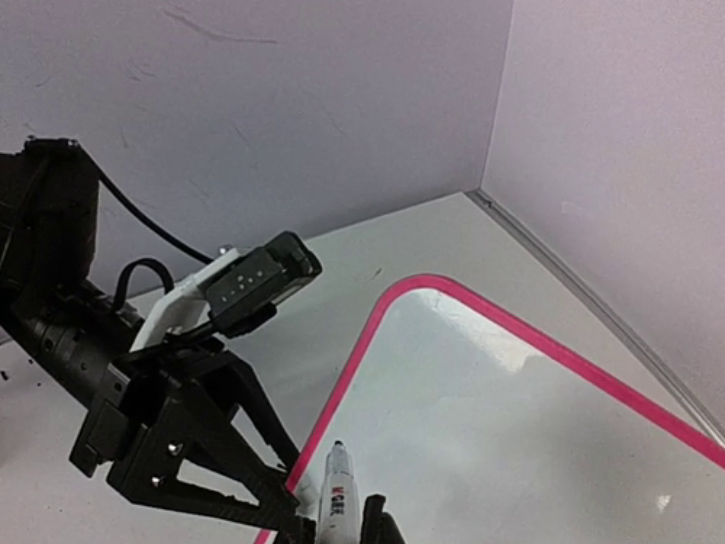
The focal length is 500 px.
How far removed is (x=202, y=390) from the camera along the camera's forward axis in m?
0.216

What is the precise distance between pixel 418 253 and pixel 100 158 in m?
0.382

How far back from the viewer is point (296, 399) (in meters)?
0.456

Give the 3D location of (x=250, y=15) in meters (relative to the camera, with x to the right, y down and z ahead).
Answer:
(-0.106, -0.250, 0.433)

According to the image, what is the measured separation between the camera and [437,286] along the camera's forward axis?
0.196m

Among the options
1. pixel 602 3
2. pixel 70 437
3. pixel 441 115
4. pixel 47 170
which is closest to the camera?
pixel 47 170

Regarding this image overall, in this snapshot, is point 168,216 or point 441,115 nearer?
point 168,216

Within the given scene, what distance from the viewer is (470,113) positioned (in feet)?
2.127

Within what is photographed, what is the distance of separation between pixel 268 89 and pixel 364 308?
257mm

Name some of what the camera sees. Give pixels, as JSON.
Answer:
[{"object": "white marker", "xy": [338, 479]}]

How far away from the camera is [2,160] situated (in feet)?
0.673

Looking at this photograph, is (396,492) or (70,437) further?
(70,437)

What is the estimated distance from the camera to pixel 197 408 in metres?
0.208

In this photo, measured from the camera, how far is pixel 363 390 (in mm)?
211

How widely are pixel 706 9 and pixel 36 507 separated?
763 mm

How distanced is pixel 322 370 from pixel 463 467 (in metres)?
0.303

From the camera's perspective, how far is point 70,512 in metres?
0.349

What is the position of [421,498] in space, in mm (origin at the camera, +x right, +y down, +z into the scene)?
(26, 97, 200)
